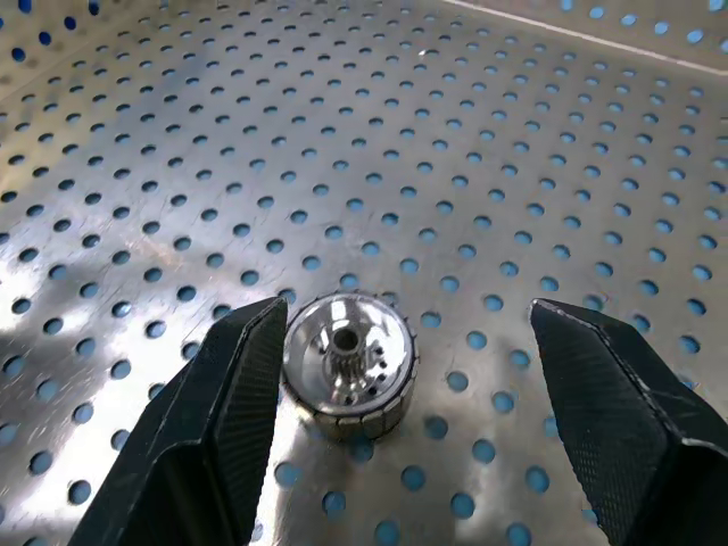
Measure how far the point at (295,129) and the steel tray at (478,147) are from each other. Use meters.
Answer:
It's about 0.076 m.
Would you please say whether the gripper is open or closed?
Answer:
It is open
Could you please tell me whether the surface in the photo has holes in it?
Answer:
Yes, the surface is covered with many small round holes.
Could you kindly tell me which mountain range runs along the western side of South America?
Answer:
The Andes run along the western side of South America.
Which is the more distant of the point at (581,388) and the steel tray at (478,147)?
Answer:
The steel tray at (478,147).
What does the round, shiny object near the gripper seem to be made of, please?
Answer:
Silver-coloured metal
